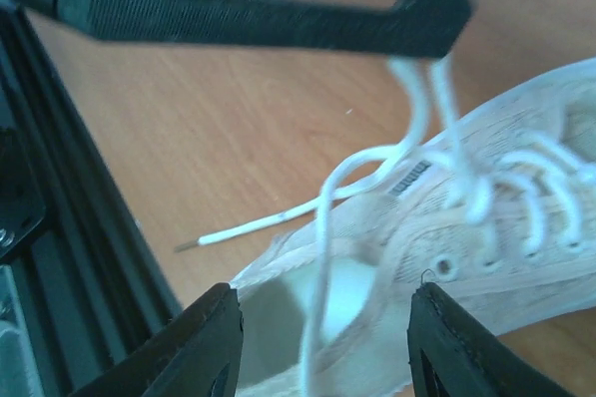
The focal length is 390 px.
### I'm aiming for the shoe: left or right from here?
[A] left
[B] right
[B] right

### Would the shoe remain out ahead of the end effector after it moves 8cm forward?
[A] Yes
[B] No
[B] No

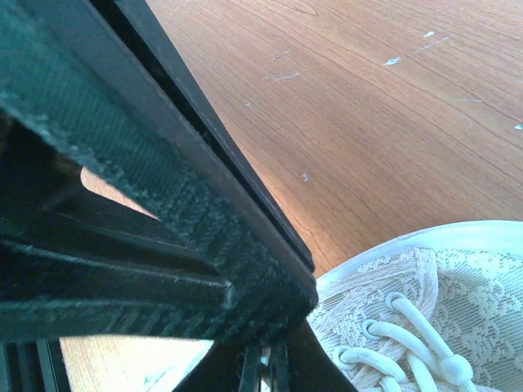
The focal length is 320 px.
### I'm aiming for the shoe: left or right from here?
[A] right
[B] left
[A] right

